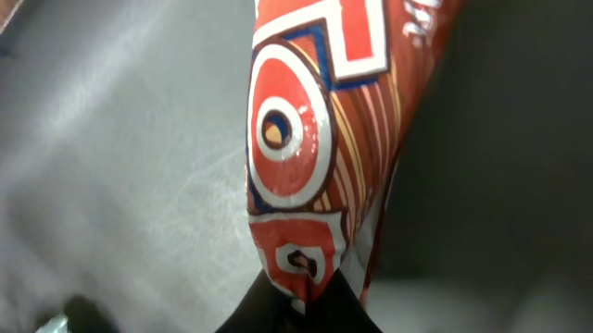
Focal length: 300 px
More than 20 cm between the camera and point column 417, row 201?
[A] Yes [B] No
B
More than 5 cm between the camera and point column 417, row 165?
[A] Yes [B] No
A
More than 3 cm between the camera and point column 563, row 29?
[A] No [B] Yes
B
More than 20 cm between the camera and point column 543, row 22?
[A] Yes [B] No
B
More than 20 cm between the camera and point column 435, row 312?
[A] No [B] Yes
A
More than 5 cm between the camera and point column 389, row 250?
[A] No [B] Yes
B
